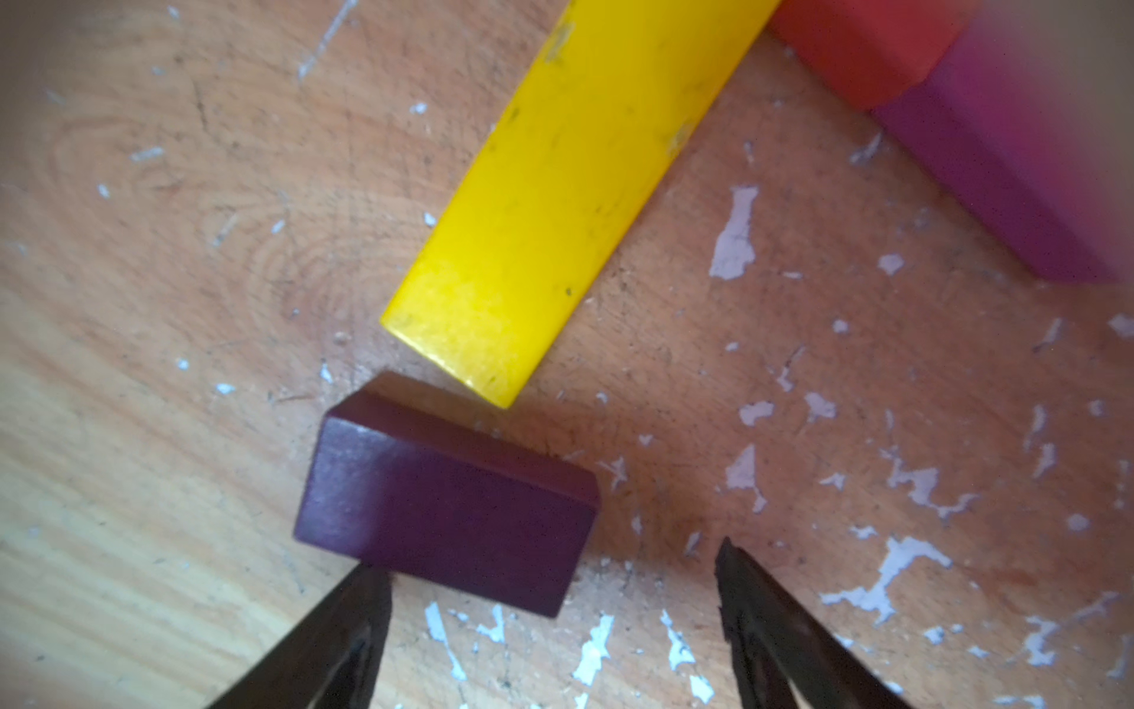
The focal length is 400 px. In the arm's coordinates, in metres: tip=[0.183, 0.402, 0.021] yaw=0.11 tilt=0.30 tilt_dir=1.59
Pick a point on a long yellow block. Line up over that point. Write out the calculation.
Long yellow block: at (635, 62)
Where the gripper would land: (558, 574)
Gap right in the image ≈ 0.013 m
Gap up in the image ≈ 0.101 m
Image right, in the arm's axes = (cos(yaw), sin(yaw)) = (cos(0.11), sin(0.11)) = (0.994, 0.110)
Image up, in the arm's axes = (-sin(yaw), cos(yaw)) = (-0.110, 0.994)
Move = gap right × image right + gap up × image up = 0.013 × (0.994, 0.110) + 0.101 × (-0.110, 0.994) = (0.002, 0.102) m
Target = tip + move = (0.183, 0.402) + (0.002, 0.102) = (0.185, 0.504) m
Distance to move = √(0.002² + 0.102²) = 0.102 m
Lined up before the move (within 0.02 m)? 0.102 ≥ 0.02, so no
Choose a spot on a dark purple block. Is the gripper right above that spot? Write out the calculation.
Dark purple block: at (427, 498)
Where the gripper would land: (558, 574)
Gap right in the image ≈ -0.028 m
Gap up in the image ≈ 0.023 m
Image right, in the arm's axes = (cos(yaw), sin(yaw)) = (cos(0.11), sin(0.11)) = (0.994, 0.110)
Image up, in the arm's axes = (-sin(yaw), cos(yaw)) = (-0.110, 0.994)
Move = gap right × image right + gap up × image up = -0.028 × (0.994, 0.110) + 0.023 × (-0.110, 0.994) = (-0.030, 0.020) m
Target = tip + move = (0.183, 0.402) + (-0.030, 0.020) = (0.153, 0.422) m
Distance to move = √((-0.030)² + 0.020²) = 0.036 m
Lined up (within 0.02 m)? 0.036 ≥ 0.02, so no
